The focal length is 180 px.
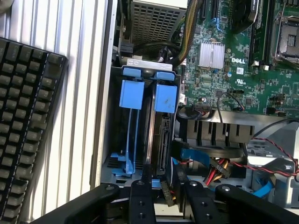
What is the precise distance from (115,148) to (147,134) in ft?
0.191

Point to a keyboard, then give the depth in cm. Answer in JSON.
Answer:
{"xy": [23, 130], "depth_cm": 28.7}

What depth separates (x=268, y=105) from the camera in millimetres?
342

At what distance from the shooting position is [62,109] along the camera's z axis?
0.325m

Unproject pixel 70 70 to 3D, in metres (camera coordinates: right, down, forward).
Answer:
(-0.139, -0.078, 0.325)

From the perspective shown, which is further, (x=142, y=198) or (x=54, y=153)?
(x=54, y=153)

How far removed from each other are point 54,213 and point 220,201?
0.081 metres

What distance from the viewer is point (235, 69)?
0.332m

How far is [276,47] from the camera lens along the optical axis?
1.100 feet

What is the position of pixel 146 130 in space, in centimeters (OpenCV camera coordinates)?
(-0.3, 1.8, 20.0)

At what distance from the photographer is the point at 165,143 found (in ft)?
0.620

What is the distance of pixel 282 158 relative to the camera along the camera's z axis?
0.207 metres

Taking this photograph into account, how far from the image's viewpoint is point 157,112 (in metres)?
0.186

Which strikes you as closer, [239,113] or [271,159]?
[271,159]

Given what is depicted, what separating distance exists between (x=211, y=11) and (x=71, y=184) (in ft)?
1.326

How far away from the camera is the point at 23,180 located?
0.295 meters

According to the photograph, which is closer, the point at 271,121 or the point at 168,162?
the point at 168,162

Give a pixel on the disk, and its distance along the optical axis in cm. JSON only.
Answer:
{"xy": [161, 140], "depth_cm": 18.9}

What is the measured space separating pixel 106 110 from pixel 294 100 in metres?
0.366
